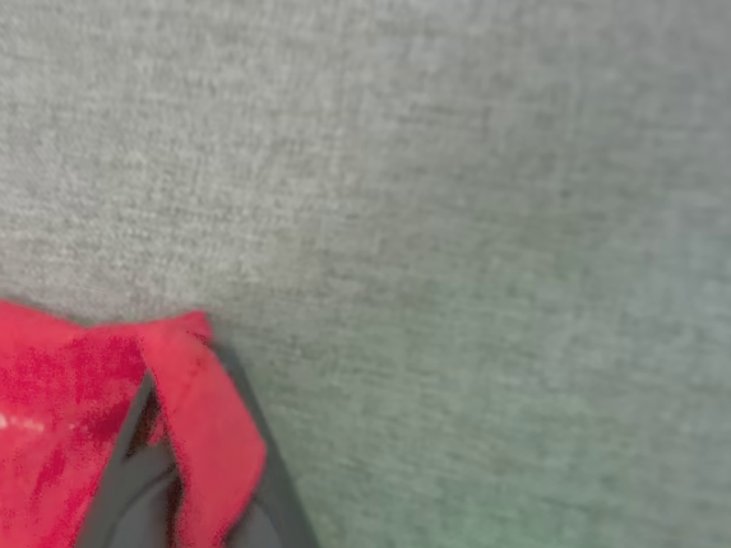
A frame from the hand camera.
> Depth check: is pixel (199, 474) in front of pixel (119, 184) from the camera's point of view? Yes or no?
Yes.
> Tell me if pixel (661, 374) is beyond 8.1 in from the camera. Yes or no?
No.
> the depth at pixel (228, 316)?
I'd say 3.8 in.
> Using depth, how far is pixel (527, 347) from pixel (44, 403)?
Around 2.9 in, point to point.
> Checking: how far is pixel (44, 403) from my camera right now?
3.5 in.
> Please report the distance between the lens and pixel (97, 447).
About 3.5 in.
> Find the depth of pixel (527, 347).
3.9 in, roughly.
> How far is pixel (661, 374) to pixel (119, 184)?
It's about 3.3 in.
